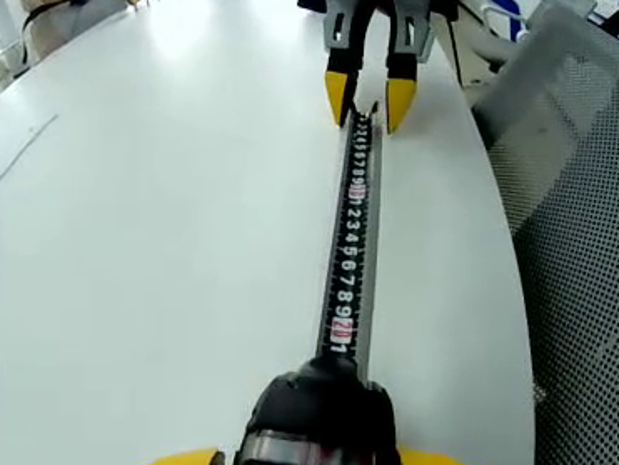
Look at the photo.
- Camera-to-spot at pixel (578, 189) range?
[A] 103 mm
[B] 208 mm
- [B] 208 mm
- Compute the depth difference, the spot at pixel (119, 189) minus the spot at pixel (177, 262).
[A] 61 mm
[B] 32 mm
- [A] 61 mm
- How far into the scene is the spot at pixel (289, 200), counting from the camera?
[A] 174 mm
[B] 563 mm
[C] 381 mm
[D] 257 mm
- [D] 257 mm
- Please report the distance between the lens and the spot at pixel (191, 370).
[A] 177 mm
[B] 110 mm
- [A] 177 mm
- Between the spot at pixel (294, 320) and the spot at pixel (191, 370), how far is it?
[A] 211 mm
[B] 65 mm
[C] 117 mm
- [B] 65 mm
- How far back from the lens is the spot at pixel (252, 319)?
[A] 323 mm
[B] 197 mm
[C] 531 mm
[D] 872 mm
- [B] 197 mm
- The spot at pixel (294, 320): more than 80 mm from the lens or not?
[A] No
[B] Yes
- [B] Yes
- The spot at pixel (578, 189) is how far from the spot at pixel (252, 319)?
[A] 249 mm
[B] 415 mm
- [A] 249 mm
